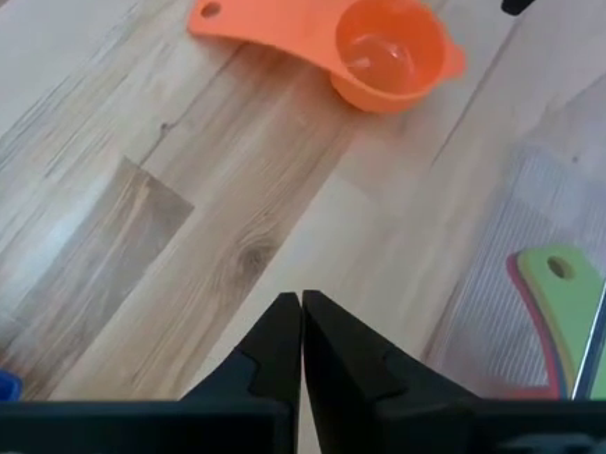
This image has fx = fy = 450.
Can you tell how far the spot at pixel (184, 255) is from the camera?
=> 0.202 metres
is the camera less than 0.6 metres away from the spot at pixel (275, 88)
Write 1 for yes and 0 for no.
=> 1
